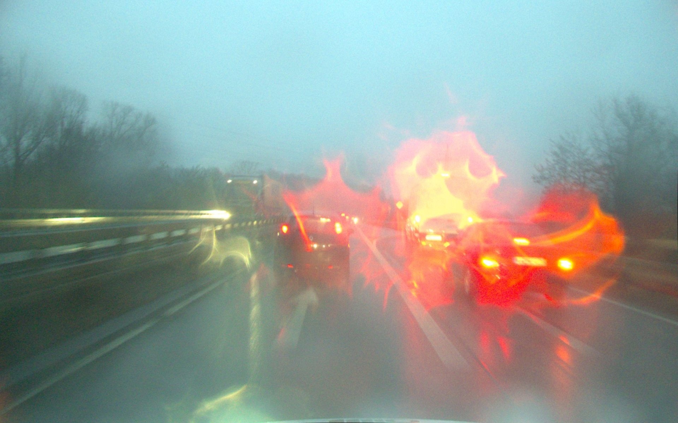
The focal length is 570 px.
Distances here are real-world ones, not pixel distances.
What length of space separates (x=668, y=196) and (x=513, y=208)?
12.2m

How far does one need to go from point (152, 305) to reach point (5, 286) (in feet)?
9.23

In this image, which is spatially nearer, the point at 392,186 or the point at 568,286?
the point at 568,286

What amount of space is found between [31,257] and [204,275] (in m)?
4.25

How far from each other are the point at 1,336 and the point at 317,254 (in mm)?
6189

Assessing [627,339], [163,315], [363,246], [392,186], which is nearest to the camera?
[627,339]

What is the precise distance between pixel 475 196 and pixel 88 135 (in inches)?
1347

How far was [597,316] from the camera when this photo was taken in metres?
8.66

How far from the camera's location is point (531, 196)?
8949mm

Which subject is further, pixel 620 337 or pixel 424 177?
pixel 424 177

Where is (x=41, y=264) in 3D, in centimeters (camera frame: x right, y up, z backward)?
(-379, -68, -713)

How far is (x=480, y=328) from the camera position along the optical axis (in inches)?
344

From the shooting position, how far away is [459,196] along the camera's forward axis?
1898 cm

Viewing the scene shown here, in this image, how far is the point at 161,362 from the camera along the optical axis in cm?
571

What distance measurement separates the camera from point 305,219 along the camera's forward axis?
11.2 metres

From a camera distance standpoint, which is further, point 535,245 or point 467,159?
point 467,159

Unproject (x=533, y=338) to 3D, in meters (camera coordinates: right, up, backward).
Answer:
(2.89, -1.90, -8.72)

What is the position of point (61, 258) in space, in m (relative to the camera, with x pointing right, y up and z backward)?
(-4.14, -0.71, -8.34)

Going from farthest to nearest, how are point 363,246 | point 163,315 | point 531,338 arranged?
1. point 363,246
2. point 531,338
3. point 163,315

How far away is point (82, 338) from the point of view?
6.13m

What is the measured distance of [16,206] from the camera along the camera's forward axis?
30.4 m

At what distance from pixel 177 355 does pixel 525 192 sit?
226 inches

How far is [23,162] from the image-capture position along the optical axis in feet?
173
